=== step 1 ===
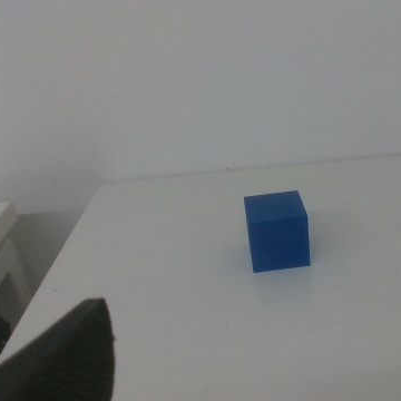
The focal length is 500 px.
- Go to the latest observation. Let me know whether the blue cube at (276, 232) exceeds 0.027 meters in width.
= yes
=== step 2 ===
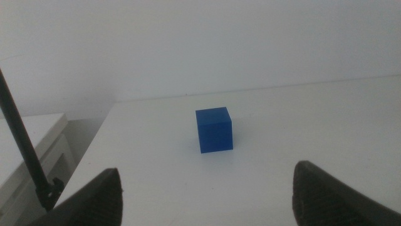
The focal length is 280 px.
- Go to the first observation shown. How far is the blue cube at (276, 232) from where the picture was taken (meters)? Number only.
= 0.419
